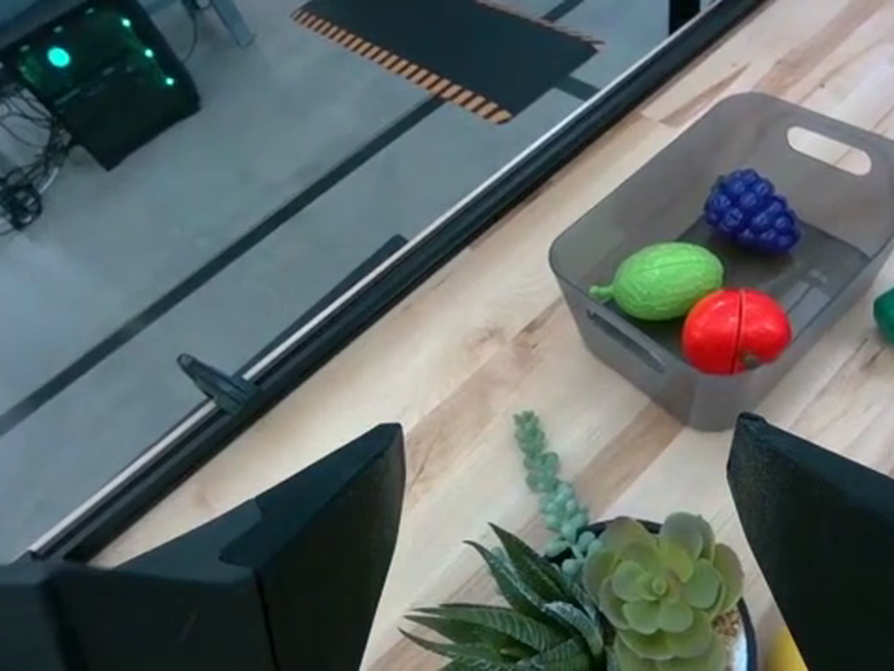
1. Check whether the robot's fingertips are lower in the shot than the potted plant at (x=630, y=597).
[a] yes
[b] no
[b]
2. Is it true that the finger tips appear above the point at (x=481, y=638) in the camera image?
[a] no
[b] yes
[b]
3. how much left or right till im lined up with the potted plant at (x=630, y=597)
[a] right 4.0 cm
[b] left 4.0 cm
[a]
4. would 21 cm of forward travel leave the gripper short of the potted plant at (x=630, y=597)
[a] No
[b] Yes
[a]
